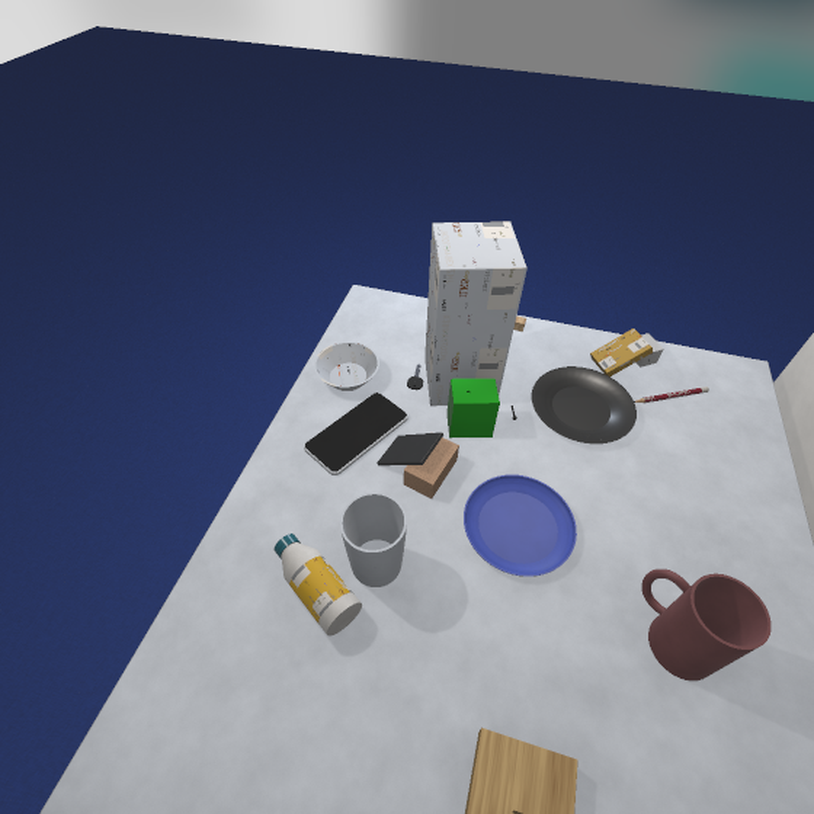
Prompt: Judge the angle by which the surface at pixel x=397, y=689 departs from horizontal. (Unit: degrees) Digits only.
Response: 0

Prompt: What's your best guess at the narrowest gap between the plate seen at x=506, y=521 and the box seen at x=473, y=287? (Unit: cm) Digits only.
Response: 14.2

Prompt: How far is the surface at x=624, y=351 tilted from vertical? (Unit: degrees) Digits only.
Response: 64

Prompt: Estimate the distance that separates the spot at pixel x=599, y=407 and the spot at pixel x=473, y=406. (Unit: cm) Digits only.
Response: 23.1

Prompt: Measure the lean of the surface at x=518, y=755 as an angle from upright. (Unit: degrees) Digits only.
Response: 90

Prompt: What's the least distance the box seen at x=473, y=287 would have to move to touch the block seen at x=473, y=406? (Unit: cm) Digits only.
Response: 1.6

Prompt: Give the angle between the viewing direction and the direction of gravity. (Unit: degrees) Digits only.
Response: 41

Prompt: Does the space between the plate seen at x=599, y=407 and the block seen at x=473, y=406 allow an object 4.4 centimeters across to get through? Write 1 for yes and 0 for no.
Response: 1

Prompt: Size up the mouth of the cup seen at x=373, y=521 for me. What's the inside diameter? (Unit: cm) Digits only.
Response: 6.8

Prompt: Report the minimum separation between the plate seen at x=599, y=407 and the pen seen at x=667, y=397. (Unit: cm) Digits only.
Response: 1.1

